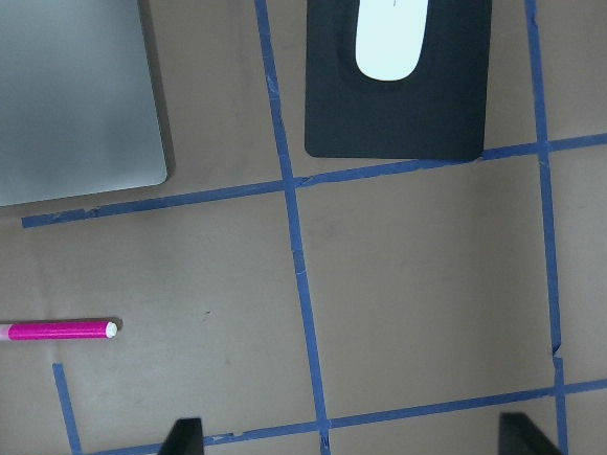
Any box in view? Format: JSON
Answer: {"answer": false}
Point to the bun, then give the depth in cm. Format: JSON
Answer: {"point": null, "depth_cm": null}
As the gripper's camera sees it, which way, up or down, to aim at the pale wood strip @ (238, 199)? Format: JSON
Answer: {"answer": null}
